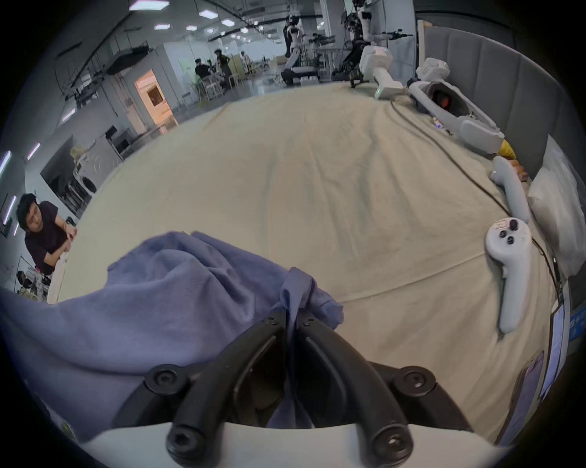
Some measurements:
**Question:** What distance separates the spot at pixel column 368, row 345 from the camera?
**Answer:** 4 in

**Question:** Check: the spot at pixel column 375, row 130 nearer than 20 in to camera?
**Answer:** yes

**Question:** Is the spot at pixel column 433, row 140 farther from the camera than the spot at pixel column 408, row 306, or is it the other way around?
**Answer:** the spot at pixel column 433, row 140

**Question:** I want to know how far the spot at pixel column 263, row 276 is from the camera.
**Answer:** 6 in

**Question:** What's the range from the camera to the spot at pixel column 274, row 208?
**Answer:** 7 in

**Question:** How far from the spot at pixel column 274, row 208 is the spot at pixel column 408, row 306?
**Answer:** 6 in

**Question:** How far is the spot at pixel column 373, row 183 from where the picture was taken?
**Answer:** 7 in

